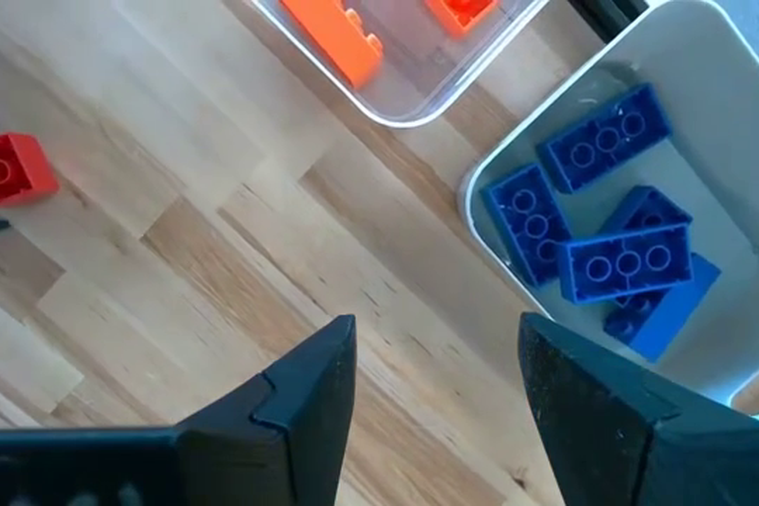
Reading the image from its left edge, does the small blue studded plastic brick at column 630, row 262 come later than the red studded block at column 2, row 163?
Yes
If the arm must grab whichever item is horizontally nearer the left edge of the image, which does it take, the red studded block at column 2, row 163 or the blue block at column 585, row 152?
The red studded block
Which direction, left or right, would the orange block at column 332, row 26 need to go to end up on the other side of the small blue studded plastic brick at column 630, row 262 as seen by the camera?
Right
